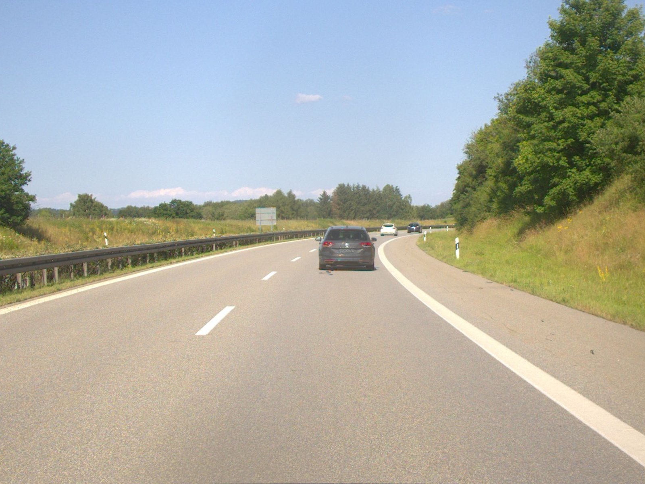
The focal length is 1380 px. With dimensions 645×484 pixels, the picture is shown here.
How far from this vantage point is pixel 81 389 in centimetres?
1247

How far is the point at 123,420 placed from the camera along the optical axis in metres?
10.5

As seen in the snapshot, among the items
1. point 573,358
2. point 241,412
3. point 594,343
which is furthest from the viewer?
point 594,343

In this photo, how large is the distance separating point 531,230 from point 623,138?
2134 centimetres

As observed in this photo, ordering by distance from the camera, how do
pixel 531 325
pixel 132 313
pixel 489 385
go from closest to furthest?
pixel 489 385, pixel 531 325, pixel 132 313

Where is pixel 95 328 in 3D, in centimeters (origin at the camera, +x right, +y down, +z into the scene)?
(-316, 120, 1920)

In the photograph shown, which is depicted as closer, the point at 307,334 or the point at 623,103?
the point at 307,334

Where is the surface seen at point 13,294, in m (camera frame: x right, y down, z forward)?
(-5.81, 0.98, 25.90)

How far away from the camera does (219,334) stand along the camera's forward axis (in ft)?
60.6

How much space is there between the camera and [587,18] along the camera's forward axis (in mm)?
62654

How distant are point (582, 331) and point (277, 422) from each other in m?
9.56

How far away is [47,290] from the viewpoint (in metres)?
28.1

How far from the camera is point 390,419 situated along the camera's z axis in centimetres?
1063

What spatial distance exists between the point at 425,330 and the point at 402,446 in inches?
381

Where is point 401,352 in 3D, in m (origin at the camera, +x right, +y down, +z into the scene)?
(0.92, 1.28, 16.01)

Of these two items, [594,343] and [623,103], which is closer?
[594,343]

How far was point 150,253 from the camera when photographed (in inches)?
1855

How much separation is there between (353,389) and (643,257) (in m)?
29.8

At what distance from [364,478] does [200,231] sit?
58.8 m

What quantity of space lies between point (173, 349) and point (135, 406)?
16.1 ft

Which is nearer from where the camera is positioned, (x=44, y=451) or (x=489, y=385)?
(x=44, y=451)

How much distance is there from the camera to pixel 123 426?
33.6ft

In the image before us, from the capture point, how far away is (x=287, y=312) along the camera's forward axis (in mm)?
22685
